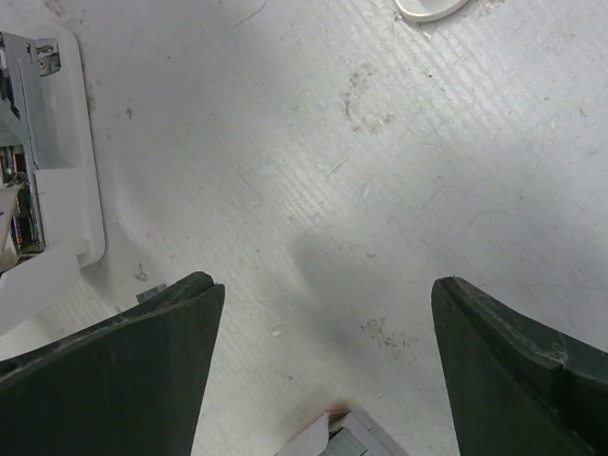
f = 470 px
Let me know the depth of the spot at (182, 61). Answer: Approximately 196mm.
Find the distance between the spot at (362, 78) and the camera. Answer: Approximately 172mm.
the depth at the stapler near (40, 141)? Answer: Approximately 196mm.
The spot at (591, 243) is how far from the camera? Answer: Approximately 154mm.
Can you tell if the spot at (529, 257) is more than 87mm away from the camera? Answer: Yes.
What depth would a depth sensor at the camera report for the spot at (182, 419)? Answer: Approximately 118mm.
